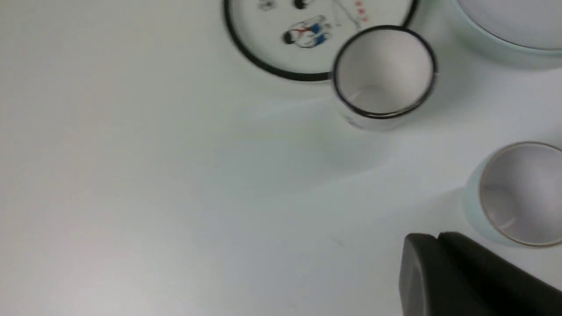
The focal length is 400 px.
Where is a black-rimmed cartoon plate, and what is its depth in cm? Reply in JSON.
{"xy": [290, 33], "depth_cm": 40.2}
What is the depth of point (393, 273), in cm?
33.6
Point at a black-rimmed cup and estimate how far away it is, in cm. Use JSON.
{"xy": [385, 64], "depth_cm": 33.2}
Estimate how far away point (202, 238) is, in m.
0.361
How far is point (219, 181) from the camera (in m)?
0.373
